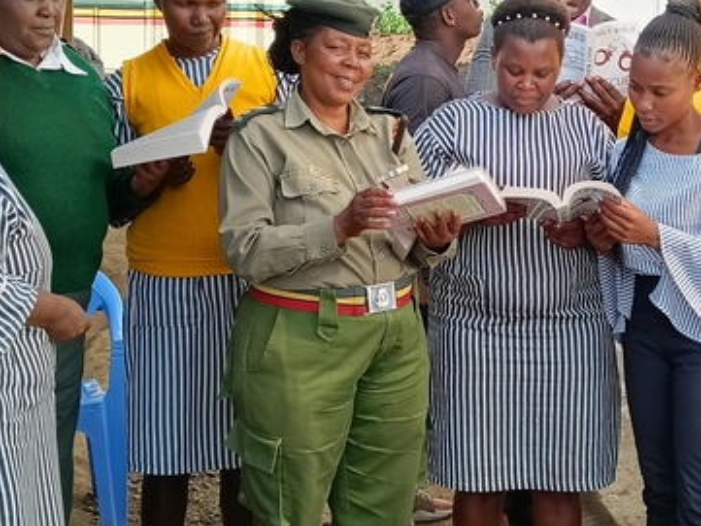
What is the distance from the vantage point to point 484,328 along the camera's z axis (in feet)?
12.4

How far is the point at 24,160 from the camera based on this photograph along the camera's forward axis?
11.8 ft

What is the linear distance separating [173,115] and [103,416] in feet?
5.41

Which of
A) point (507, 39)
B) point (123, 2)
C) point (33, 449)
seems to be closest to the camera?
point (33, 449)

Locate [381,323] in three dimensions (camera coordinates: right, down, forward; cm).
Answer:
(8, 15, 352)

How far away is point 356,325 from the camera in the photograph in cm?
348

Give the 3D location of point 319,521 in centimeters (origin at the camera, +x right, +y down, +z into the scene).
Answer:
(-8, 66, 362)

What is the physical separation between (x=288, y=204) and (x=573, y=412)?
0.98 meters

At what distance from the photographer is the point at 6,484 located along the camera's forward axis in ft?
9.80

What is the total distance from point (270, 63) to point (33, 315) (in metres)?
1.11

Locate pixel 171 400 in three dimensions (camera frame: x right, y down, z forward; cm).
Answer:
(-49, 38, 395)

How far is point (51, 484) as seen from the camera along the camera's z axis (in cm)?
318

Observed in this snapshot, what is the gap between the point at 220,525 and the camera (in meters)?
5.54

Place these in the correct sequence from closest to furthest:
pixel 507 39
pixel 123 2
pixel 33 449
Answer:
pixel 33 449, pixel 507 39, pixel 123 2

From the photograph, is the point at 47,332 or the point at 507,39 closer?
the point at 47,332

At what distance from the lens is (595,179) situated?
377 centimetres

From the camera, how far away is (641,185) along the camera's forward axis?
11.7 feet

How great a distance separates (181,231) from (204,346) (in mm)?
321

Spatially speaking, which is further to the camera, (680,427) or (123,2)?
(123,2)

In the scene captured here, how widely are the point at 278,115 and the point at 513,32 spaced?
64 cm

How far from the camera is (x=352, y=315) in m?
3.48

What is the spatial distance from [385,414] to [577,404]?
549 millimetres
